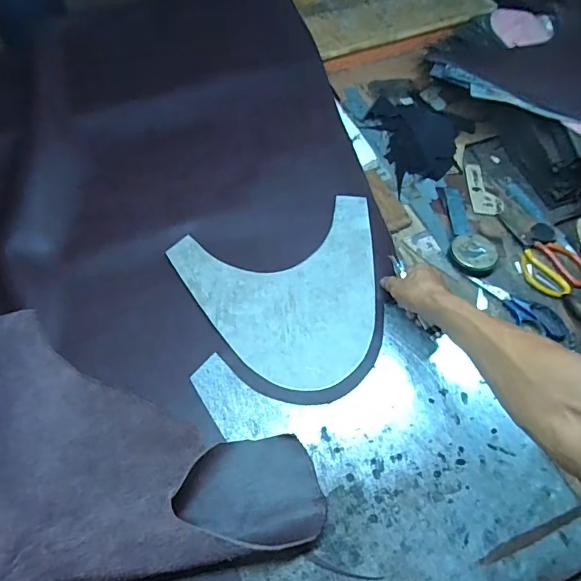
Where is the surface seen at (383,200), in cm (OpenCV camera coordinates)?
(16.8, -16.3, 81.8)

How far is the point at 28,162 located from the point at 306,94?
514 millimetres

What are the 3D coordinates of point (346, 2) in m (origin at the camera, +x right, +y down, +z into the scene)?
(0.132, -0.684, 1.070)

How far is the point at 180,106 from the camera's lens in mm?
821

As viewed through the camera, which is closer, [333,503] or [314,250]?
[333,503]

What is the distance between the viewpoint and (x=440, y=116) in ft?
3.055

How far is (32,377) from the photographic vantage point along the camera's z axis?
24.23 inches

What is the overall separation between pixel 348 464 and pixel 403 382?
0.446 feet

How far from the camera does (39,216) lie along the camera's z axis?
2.393 feet

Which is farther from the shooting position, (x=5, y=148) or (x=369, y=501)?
(x=5, y=148)

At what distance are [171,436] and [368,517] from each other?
0.870 feet

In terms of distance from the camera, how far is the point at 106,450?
1.876 ft

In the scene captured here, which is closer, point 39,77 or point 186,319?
point 186,319

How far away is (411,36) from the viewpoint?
3.182 ft

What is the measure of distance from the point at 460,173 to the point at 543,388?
0.577 m

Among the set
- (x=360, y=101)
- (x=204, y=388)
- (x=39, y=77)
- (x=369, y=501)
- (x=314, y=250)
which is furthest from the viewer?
(x=360, y=101)

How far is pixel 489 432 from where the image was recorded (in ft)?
1.897

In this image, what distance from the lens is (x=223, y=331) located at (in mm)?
665

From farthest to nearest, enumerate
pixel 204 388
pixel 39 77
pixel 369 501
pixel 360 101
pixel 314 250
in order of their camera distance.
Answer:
pixel 360 101 → pixel 39 77 → pixel 314 250 → pixel 204 388 → pixel 369 501

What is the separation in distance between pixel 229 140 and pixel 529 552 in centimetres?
74.4

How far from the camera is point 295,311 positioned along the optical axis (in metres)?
0.686

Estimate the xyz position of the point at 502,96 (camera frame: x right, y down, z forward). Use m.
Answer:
(0.394, -0.360, 0.837)

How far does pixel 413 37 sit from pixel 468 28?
0.112m
